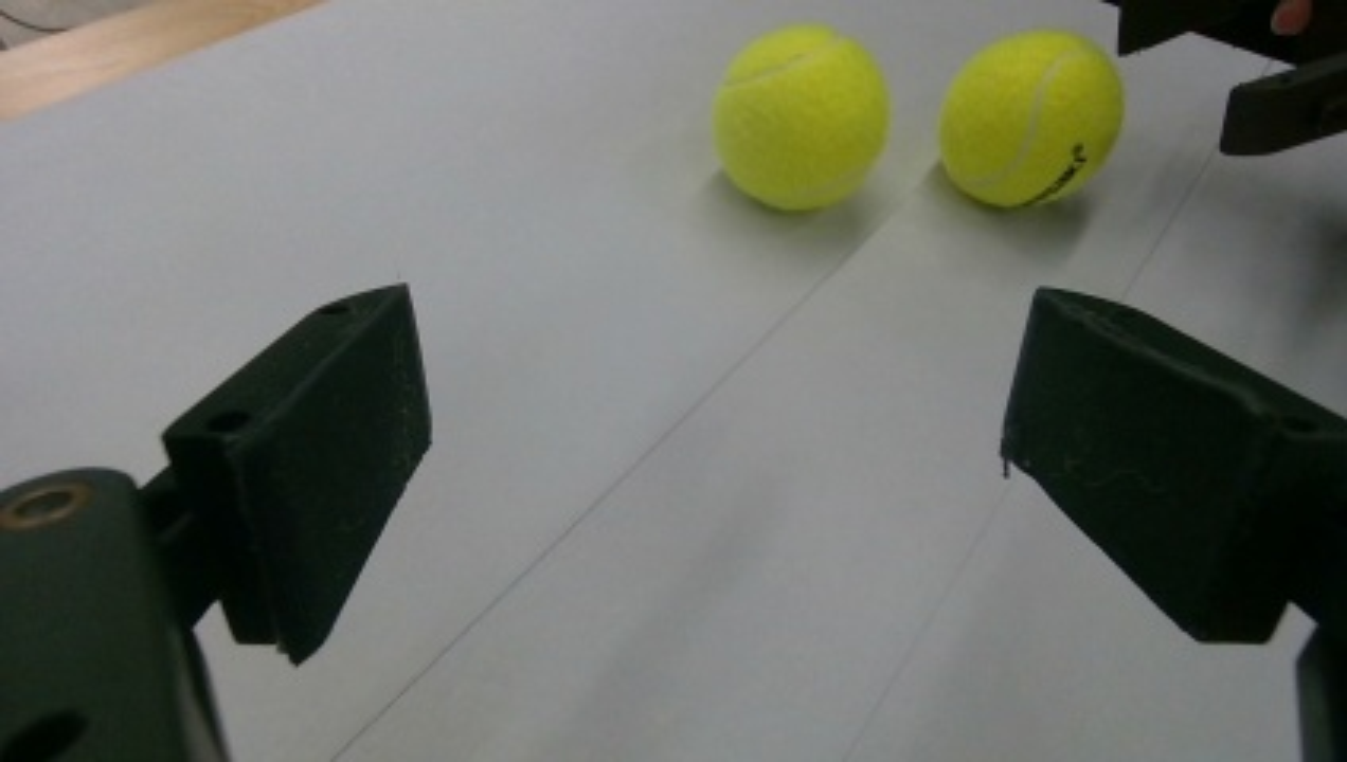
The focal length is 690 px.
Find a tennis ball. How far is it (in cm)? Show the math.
Position in the image: (802, 100)
Endpoints: (716, 117), (887, 117)
Size in the image = 887 - 716 = 171 px
True size ≈ 6.1 cm
Distance from the camera = focal length · true size / size in the image = 690 · 6.1 / 171 = 24.6 cm
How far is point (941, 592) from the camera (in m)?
0.194
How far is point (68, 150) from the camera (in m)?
0.275
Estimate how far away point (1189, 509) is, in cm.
6.7
